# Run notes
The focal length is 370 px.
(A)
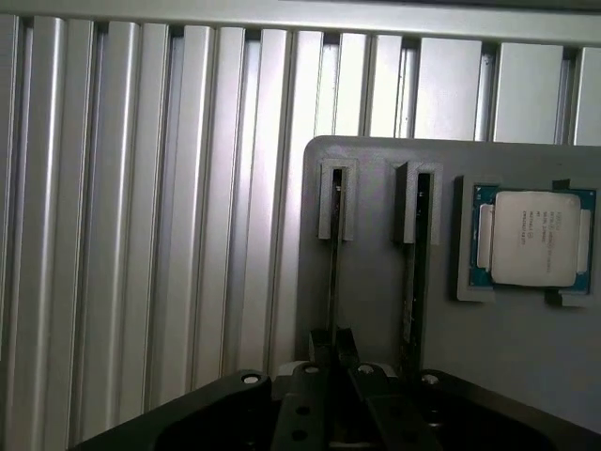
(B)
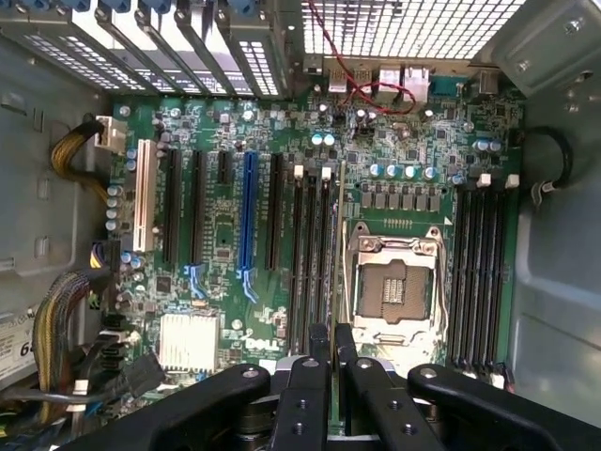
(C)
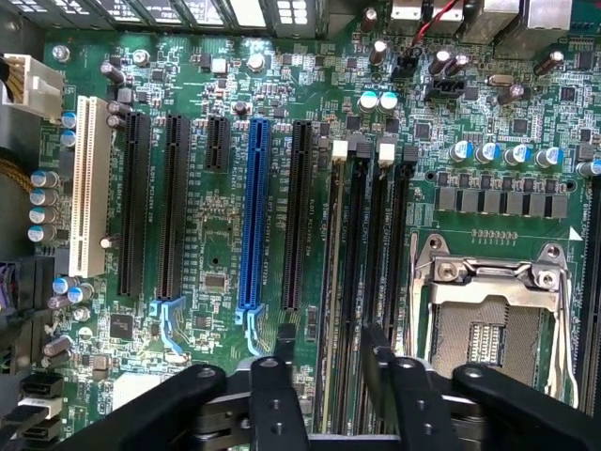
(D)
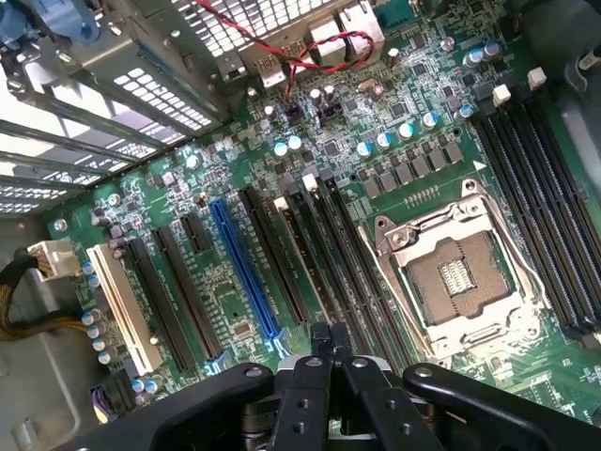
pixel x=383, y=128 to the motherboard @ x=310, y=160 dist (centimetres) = 4.8
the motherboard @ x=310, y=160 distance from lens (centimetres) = 22.6
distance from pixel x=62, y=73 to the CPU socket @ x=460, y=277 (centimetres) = 21.7
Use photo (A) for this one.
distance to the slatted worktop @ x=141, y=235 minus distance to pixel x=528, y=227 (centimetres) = 2.9
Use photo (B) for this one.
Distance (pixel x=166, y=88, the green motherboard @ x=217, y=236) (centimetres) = 11.8
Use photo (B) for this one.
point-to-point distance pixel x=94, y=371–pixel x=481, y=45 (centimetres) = 34.5
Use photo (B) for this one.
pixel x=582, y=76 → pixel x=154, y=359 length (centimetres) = 31.1
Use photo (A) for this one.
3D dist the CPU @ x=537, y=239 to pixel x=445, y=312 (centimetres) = 5.3
